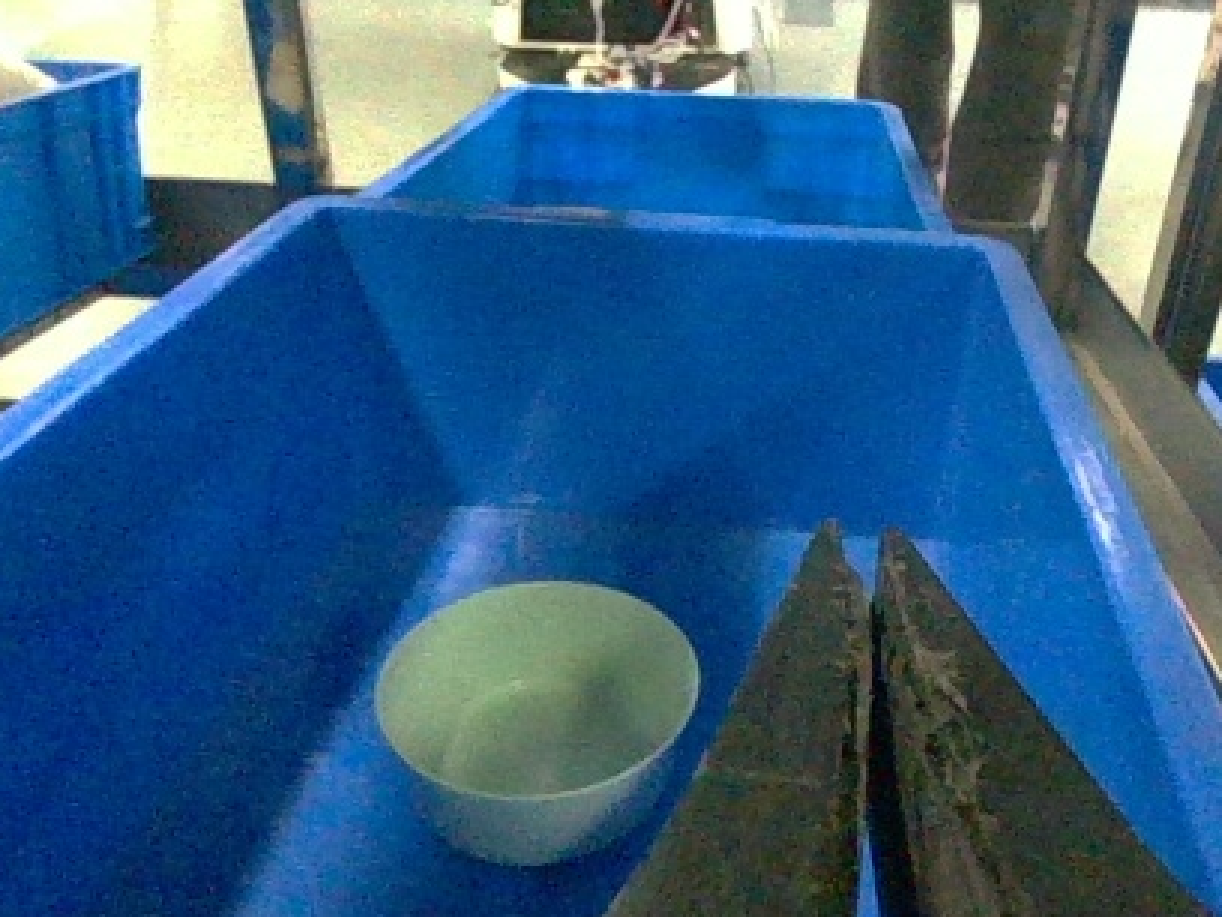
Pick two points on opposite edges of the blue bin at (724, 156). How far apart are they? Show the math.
True span ≈ 32.2 cm
Endpoints: (435, 142), (919, 167)
Span in pixels = sqrt((919 - 435)^2 + (167 - 142)^2) = 485 px
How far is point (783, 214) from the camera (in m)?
1.01
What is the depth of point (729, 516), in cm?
63.5
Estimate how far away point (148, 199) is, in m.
1.04
